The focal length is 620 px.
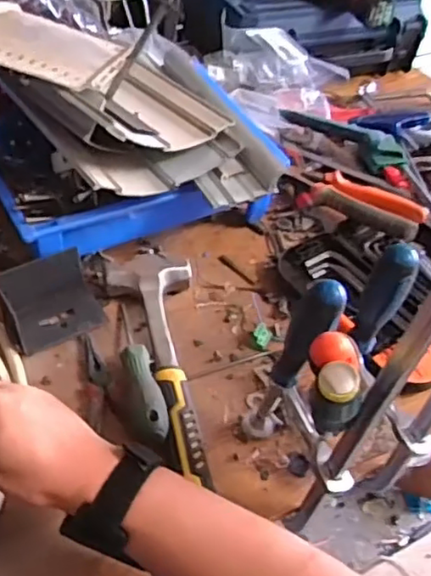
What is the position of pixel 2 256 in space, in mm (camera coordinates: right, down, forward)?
(-238, -33, 680)

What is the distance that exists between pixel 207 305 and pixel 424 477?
0.84 m

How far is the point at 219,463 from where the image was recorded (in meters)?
0.54

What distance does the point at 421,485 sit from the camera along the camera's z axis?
1279 mm

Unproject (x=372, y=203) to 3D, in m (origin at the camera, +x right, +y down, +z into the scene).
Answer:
(0.175, -0.092, 0.735)

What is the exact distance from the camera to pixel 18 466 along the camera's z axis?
0.37 m

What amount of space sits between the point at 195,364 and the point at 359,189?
0.969 ft

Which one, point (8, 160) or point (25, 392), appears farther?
point (8, 160)

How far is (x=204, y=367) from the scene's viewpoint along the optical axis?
0.61 metres

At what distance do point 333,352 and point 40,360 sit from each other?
0.31 m

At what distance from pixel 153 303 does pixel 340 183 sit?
0.929 feet

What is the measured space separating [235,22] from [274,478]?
0.69 meters

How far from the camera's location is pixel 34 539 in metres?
0.46

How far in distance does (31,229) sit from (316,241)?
1.054 ft

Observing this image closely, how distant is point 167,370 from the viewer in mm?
577

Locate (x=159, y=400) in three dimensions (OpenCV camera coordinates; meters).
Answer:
(-0.050, 0.100, 0.533)

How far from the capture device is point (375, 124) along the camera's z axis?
922 mm

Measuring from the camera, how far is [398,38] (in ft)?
3.31

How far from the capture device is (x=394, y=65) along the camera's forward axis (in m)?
1.04
